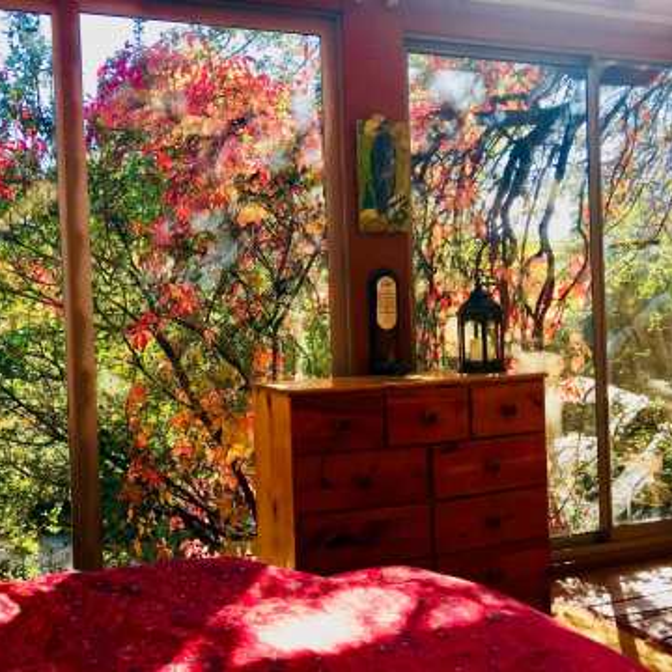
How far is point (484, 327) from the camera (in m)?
3.057
